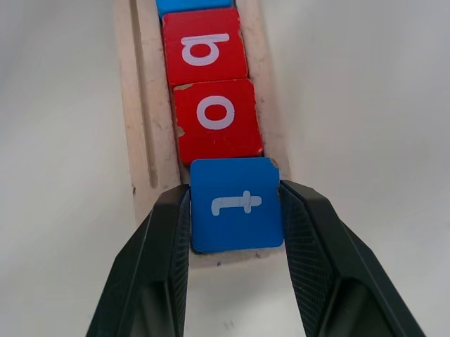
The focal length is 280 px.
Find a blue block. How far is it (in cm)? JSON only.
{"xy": [236, 210], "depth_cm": 9.3}
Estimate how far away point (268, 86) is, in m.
0.11
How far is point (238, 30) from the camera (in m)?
0.11
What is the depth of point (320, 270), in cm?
6.3
